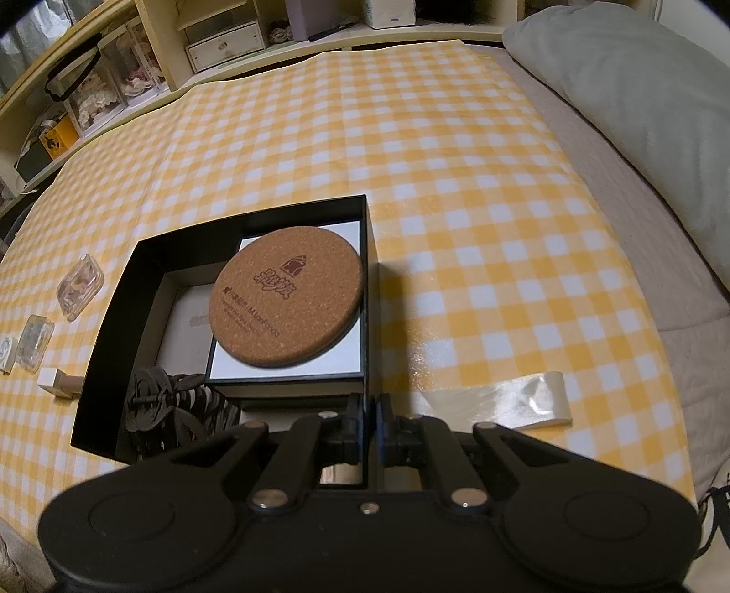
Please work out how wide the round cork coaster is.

around 95 mm

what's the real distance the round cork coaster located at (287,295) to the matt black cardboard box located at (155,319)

around 149 mm

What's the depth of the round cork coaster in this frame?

around 186 mm

